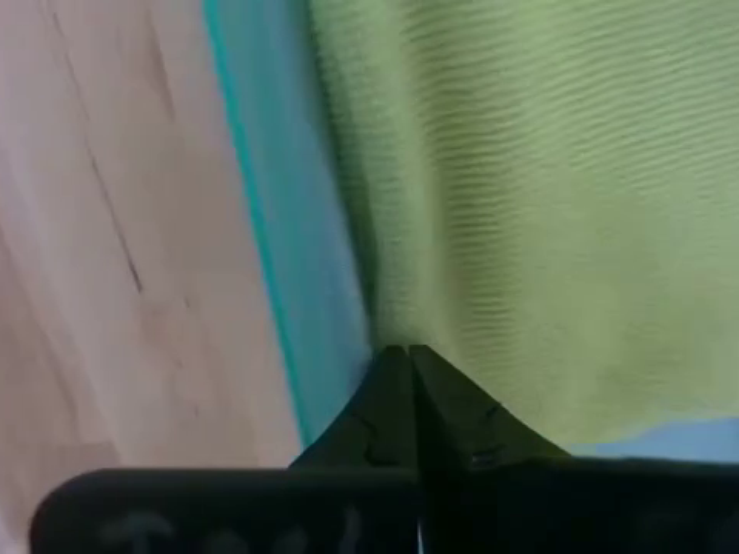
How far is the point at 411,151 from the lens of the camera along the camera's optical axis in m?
0.115

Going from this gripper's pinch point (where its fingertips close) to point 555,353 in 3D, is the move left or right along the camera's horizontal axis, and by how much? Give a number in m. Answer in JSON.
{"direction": "right", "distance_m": 0.045}

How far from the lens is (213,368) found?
0.148m

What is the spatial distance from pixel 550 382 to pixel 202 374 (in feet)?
0.334

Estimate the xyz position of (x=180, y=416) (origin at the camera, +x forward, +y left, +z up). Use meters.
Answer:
(0.152, 0.058, -0.043)

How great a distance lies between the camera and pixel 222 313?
0.142m

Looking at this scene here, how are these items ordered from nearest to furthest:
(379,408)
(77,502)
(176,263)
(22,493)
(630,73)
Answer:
1. (77,502)
2. (379,408)
3. (630,73)
4. (176,263)
5. (22,493)

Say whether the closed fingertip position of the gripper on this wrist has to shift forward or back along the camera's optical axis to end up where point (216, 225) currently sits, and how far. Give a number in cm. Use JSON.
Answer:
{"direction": "forward", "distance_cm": 2.4}

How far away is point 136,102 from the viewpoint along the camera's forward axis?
0.121 meters

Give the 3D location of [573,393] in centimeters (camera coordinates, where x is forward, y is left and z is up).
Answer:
(14.8, -5.9, -3.4)

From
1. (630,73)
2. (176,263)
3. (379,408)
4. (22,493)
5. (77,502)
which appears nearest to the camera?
(77,502)

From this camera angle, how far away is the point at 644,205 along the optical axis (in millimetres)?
127

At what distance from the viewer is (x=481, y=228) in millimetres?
124

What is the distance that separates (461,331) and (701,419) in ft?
0.290

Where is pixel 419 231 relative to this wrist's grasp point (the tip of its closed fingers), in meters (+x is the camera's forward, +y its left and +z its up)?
(0.013, -0.005, 0.030)

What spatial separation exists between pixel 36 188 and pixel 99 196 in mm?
16

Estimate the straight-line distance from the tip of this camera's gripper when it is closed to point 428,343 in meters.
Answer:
0.024

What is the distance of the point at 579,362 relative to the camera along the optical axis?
0.144 metres

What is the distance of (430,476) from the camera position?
0.266 ft

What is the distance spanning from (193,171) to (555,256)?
0.095 m

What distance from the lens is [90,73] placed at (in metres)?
0.117

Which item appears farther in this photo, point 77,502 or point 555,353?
point 555,353

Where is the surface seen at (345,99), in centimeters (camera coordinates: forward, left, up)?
(10.9, 0.5, 3.9)

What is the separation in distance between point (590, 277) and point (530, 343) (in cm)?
2.4

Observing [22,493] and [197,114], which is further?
[22,493]

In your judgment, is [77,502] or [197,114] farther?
[197,114]

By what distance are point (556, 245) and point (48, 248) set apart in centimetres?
13.3
